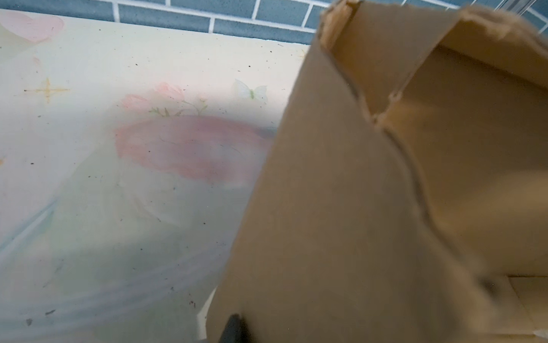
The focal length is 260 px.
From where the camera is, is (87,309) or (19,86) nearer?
(87,309)

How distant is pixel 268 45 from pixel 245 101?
0.136m

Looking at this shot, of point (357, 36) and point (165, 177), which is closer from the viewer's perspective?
point (357, 36)

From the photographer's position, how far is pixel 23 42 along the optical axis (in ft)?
0.786

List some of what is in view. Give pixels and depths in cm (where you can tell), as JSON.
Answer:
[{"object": "table", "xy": [63, 123], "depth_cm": 20.7}, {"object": "box", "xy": [340, 223]}]

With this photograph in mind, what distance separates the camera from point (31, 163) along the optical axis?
0.591 ft

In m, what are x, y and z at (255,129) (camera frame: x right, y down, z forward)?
(-0.021, -0.042, 0.280)

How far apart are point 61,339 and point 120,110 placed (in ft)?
0.569

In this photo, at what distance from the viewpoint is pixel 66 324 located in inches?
5.43

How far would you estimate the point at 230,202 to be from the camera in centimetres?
21.8

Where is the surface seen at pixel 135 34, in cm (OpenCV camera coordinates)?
(-16.7, -15.3, 30.0)

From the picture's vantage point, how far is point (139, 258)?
0.557 ft

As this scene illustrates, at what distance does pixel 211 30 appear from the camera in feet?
1.285

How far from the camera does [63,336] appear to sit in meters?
0.135

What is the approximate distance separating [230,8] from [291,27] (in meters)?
0.111

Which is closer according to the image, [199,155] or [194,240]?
[194,240]

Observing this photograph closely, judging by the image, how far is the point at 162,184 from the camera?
0.206 metres

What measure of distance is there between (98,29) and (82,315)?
0.283 meters
